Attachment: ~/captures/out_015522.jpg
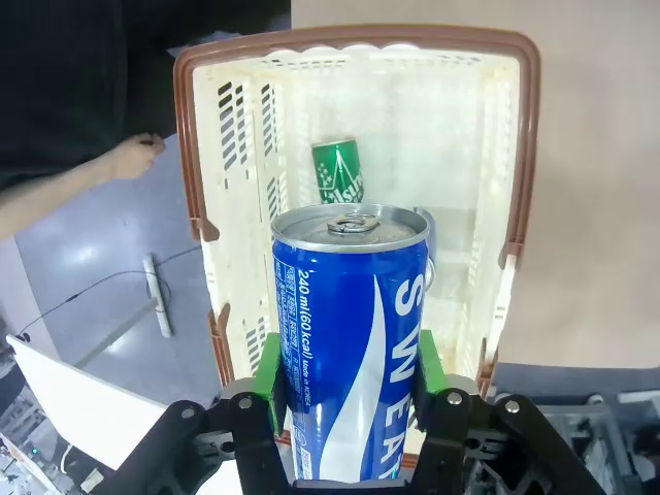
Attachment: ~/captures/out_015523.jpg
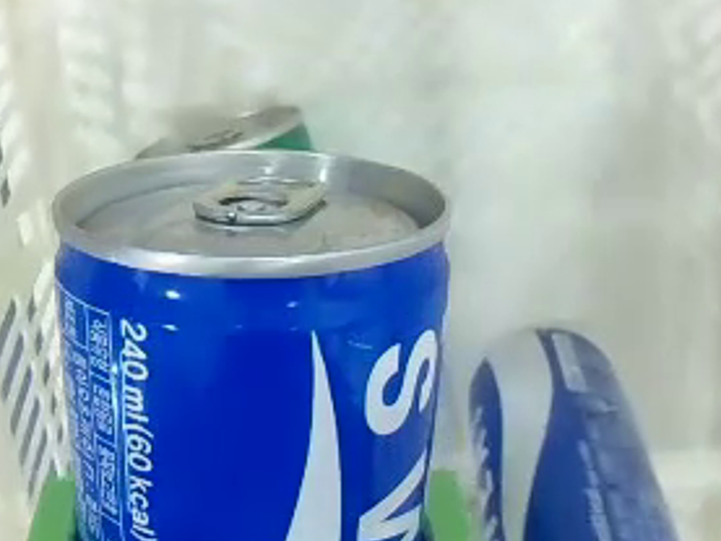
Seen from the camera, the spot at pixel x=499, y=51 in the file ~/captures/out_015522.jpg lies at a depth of 181 mm.
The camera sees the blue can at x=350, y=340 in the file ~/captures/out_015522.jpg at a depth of 108 mm.
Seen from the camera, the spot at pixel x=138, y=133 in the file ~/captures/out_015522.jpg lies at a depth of 665 mm.
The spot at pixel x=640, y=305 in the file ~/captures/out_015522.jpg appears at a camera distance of 389 mm.
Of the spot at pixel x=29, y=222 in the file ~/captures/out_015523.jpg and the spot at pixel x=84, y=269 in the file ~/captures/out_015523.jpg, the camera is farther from the spot at pixel x=29, y=222 in the file ~/captures/out_015523.jpg.
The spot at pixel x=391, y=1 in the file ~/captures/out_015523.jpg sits 276 mm from the camera.
